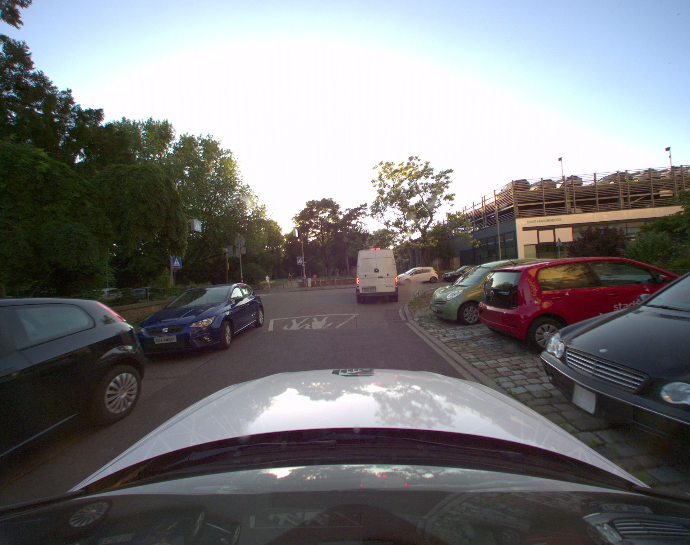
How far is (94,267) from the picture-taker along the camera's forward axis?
7.41m

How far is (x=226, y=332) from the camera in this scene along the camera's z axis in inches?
215

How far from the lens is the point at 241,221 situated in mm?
28850

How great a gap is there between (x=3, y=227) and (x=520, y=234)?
33351 millimetres

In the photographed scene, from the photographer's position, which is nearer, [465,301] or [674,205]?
[465,301]

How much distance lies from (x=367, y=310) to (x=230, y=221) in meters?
29.6

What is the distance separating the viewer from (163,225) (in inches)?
354

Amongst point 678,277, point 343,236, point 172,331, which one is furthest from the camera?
point 343,236

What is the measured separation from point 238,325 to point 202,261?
33625 millimetres

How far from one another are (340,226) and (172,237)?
40530 mm

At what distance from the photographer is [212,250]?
35894 mm

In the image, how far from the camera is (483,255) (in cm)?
3837

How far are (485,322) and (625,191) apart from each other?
130ft

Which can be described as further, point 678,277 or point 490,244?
point 490,244

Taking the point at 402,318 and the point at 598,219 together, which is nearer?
the point at 402,318

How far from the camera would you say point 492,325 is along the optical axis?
491 centimetres

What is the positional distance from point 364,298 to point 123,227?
9.54 metres

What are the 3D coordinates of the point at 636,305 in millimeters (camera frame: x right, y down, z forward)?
(3436, 405, 3099)

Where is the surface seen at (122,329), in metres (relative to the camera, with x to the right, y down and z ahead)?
(-2.71, 0.69, 3.08)

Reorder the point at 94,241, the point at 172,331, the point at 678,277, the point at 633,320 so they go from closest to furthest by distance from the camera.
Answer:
the point at 633,320 → the point at 678,277 → the point at 172,331 → the point at 94,241

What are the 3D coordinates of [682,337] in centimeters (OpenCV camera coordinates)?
(268, 53, 208)

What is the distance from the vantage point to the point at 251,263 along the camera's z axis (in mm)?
32678

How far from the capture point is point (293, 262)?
225ft
